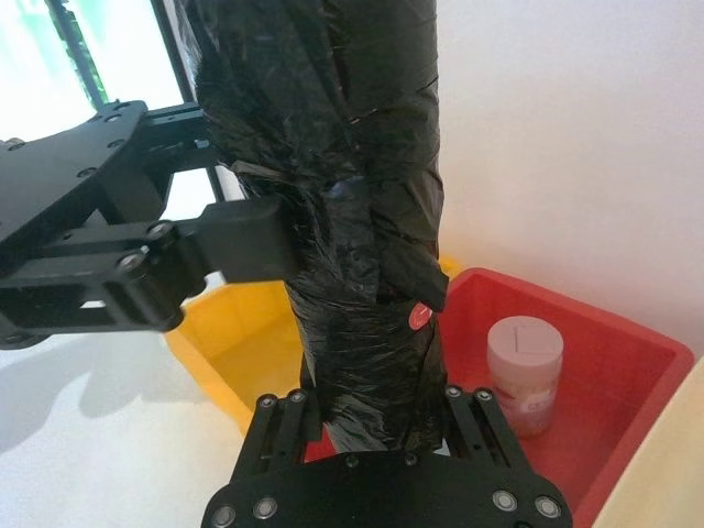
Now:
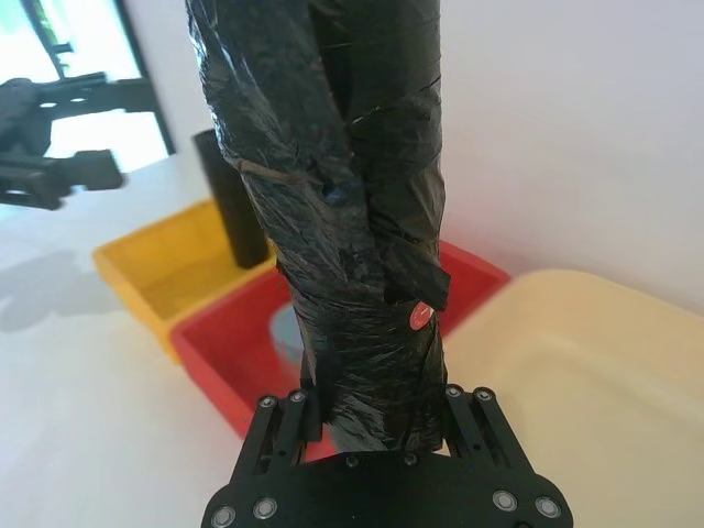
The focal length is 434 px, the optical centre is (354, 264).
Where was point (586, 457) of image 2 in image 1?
out of view
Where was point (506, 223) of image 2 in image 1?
[606, 268]
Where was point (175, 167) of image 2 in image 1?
hidden
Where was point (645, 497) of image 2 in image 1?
out of view
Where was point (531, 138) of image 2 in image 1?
[643, 169]
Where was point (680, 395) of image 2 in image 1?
out of view
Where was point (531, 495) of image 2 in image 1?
on the gripper
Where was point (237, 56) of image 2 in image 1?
on the gripper
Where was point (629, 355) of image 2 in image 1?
out of view
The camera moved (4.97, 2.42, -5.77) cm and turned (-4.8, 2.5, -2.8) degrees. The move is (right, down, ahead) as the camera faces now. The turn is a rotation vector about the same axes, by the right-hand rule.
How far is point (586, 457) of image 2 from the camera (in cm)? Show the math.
Same point in image 1: out of view, so can't triangulate
Depth ≈ 31.4 cm
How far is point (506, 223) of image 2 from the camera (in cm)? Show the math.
Same point in image 1: (606, 268)
Lens distortion: small
With the camera's turn undone = (606, 268) rotated by (4.8, -2.5, 2.8) degrees = (582, 244)
Shift in x = 582 - 506 = 76 px
Pixels from centre = 582 - 354 = 228 px
Depth = (focal length × move right - pixels from centre × move ahead) / shift = (434 × 4.97 - 228 × (-5.77)) / 76 = (2156.98 - (-1315.56)) / 76 = 3472.54 / 76 = 45.7 cm
